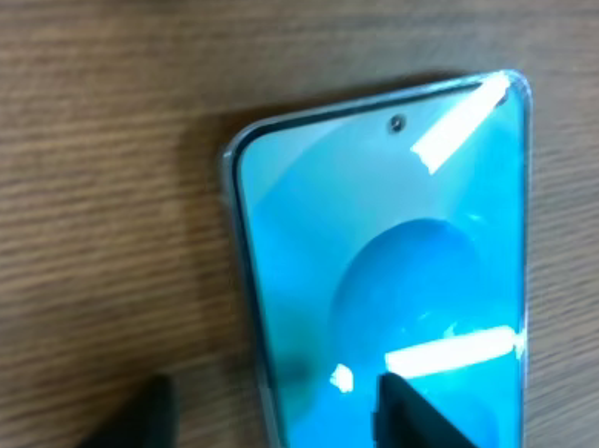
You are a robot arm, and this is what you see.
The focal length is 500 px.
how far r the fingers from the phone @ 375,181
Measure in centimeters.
4.6
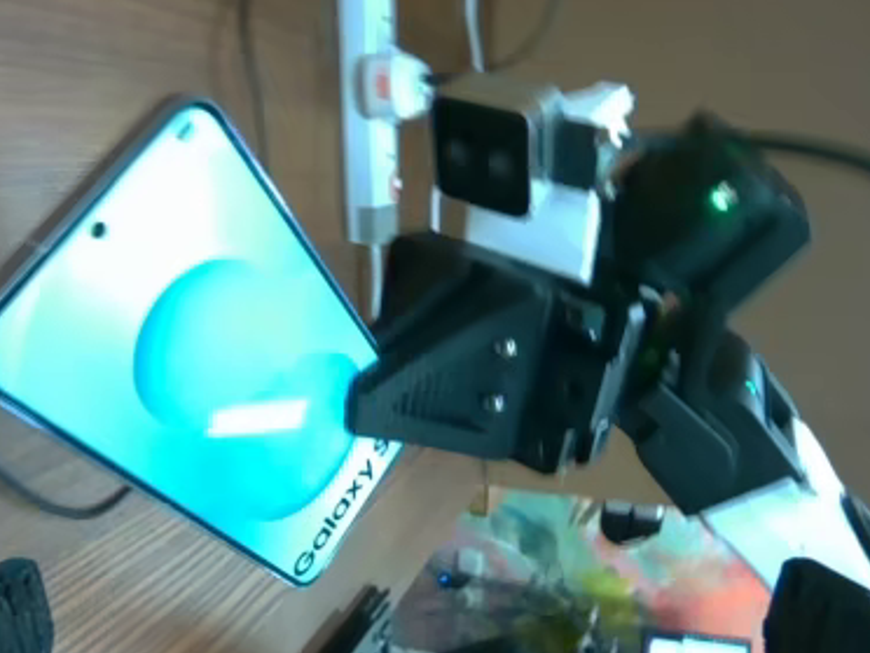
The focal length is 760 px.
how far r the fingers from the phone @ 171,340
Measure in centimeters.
8.6
